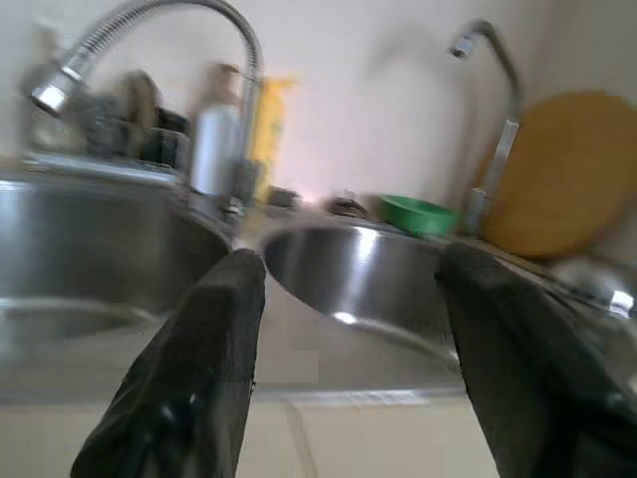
I'd like the distance from the camera to the surface at (405,68).
(a) 72.1 cm (b) 167.6 cm (c) 109.9 cm (d) 255.6 cm
(a)
How far into the scene is the surface at (237,199), counting from the camera?
(a) 56.2 cm (b) 38.4 cm (c) 82.4 cm
(a)
please estimate depth for the surface at (472,204)
(a) 40.4 cm (b) 73.3 cm
(b)
Quick one: depth of the surface at (431,107)?
(a) 32.7 cm (b) 116.2 cm (c) 76.2 cm (d) 49.9 cm
(c)
How far away from the viewer does the surface at (447,218) sit?
(a) 71.4 cm (b) 41.3 cm
(a)
Could you check if the surface at (458,125) is closer to the camera than 200 cm?
(a) No (b) Yes
(b)
Estimate the distance between the camera and the surface at (363,415).
(a) 31.1 cm (b) 21.1 cm (c) 9.8 cm (d) 14.4 cm
(b)
I'm wondering how far the surface at (363,415) is from the surface at (237,199).
(a) 60.5 cm (b) 40.3 cm (c) 90.9 cm
(b)
